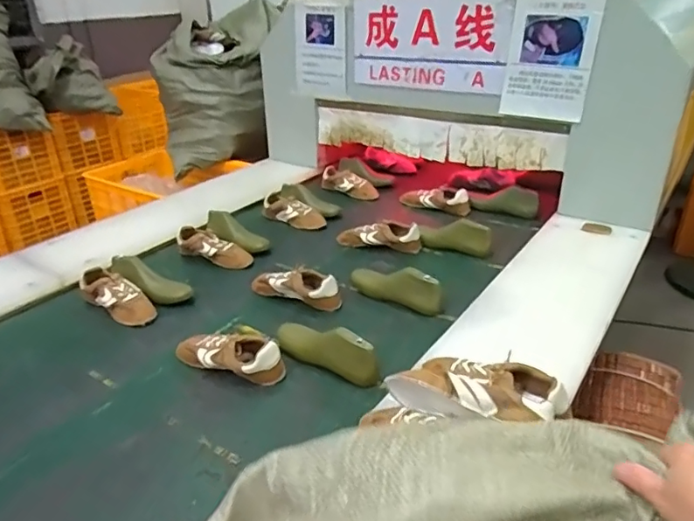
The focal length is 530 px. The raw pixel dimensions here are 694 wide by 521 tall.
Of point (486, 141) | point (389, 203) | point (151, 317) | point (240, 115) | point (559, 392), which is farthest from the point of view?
point (240, 115)

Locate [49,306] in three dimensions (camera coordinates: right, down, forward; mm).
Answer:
(-661, 102, 1183)

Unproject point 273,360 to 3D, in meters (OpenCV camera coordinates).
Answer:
(-0.131, 0.177, 0.943)

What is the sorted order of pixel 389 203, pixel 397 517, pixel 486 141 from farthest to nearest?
1. pixel 389 203
2. pixel 486 141
3. pixel 397 517

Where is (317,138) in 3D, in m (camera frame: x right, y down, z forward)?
(-0.104, -0.432, 1.888)

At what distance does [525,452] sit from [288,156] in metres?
1.672

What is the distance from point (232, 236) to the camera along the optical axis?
143.4cm

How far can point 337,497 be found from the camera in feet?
1.324

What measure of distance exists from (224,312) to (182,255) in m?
0.297

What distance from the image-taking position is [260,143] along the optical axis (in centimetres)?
214.8

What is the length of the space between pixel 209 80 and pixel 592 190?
1521 millimetres

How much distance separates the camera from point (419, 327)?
43.81 inches

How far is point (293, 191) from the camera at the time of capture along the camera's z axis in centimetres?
167.0

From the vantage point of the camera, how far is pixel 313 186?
6.272 ft

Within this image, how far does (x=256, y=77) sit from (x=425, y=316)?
4.407 ft

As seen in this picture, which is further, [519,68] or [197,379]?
[519,68]

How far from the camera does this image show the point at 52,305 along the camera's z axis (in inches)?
46.71

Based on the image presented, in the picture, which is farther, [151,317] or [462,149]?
[462,149]

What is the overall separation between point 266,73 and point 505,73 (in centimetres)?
88.6

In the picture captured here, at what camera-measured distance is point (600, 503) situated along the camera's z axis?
37.5 centimetres

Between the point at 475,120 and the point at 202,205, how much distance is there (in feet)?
2.948

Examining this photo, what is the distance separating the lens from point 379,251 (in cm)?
144.8

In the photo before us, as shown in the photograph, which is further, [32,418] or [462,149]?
[462,149]
